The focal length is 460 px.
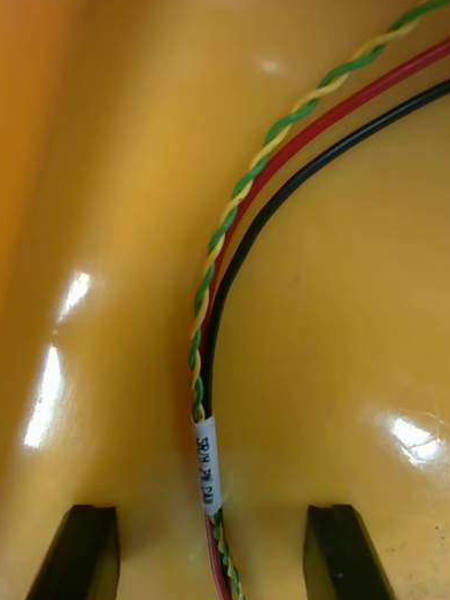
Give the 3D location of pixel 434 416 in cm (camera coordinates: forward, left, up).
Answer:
(9.0, -4.2, -2.3)

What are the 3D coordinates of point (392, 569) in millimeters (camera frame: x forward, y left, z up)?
(106, -39, -63)

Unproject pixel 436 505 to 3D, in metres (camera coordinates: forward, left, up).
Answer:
(0.099, -0.046, -0.045)

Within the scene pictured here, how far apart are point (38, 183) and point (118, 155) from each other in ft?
0.046

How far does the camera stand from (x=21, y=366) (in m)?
0.086

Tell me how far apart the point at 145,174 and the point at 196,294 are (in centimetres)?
2.2

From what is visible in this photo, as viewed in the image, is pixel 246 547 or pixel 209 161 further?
pixel 246 547

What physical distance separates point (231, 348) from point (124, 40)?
5.3 centimetres

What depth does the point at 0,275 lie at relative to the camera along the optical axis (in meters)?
0.078

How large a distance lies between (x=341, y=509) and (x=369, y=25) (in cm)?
9.1

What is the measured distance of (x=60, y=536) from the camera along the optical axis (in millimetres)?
90

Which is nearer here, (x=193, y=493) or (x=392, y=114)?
(x=392, y=114)

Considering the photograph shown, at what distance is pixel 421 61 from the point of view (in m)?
0.066

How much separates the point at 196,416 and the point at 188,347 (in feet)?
0.044

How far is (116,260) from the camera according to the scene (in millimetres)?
78

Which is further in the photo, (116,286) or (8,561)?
(8,561)

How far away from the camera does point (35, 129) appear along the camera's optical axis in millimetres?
70

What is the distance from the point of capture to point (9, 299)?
8.0 centimetres

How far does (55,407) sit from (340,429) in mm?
57

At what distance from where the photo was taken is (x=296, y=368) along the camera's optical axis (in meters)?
0.086

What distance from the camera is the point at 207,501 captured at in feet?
0.308
